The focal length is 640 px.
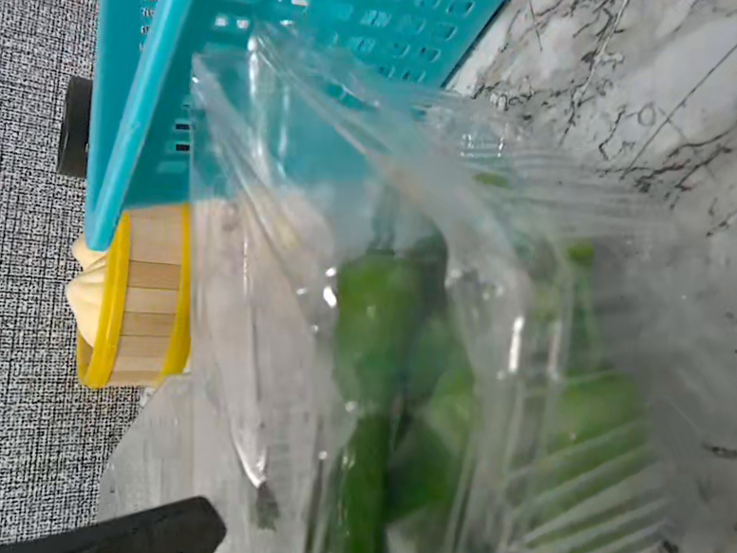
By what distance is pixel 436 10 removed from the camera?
0.663 feet

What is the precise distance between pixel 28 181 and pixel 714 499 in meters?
0.778

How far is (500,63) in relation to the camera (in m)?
0.217

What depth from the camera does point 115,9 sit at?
0.313 metres

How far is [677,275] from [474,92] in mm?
113

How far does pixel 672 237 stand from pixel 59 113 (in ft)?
2.527

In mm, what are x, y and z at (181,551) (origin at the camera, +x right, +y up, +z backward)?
(-46, -66, -180)

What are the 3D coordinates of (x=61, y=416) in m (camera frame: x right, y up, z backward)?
(-0.308, -0.134, -0.748)

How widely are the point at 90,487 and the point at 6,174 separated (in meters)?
0.321

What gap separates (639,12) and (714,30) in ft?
0.087

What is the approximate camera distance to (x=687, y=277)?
0.143 meters

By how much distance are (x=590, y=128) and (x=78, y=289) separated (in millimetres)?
468

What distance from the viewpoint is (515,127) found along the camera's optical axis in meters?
0.203

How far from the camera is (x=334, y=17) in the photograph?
192mm

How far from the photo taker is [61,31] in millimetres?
796

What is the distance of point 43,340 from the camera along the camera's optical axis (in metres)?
0.752

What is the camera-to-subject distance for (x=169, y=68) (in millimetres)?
184

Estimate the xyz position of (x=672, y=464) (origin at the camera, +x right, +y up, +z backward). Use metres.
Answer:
(0.073, -0.042, -0.143)
